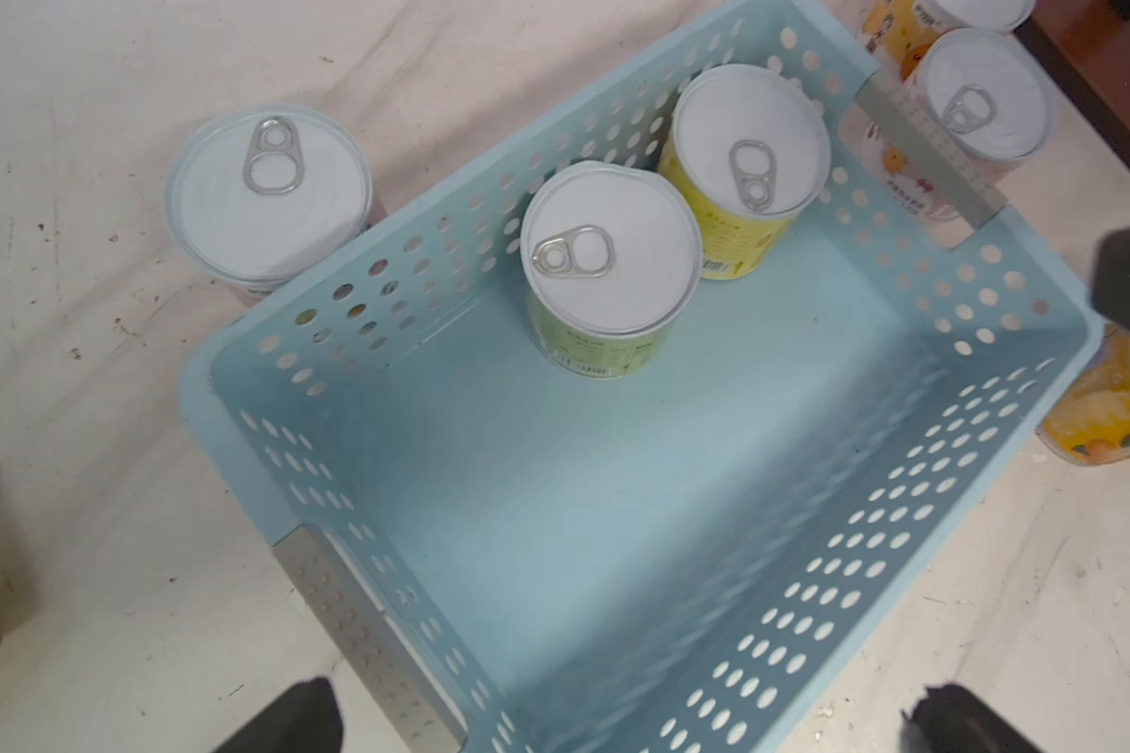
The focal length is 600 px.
Question: What's the actual width across the basket located at (597, 573)?
Answer: 29.5 cm

Question: Checking: how far is the green can located at (609, 250) from my camera right now?
Answer: 24.7 cm

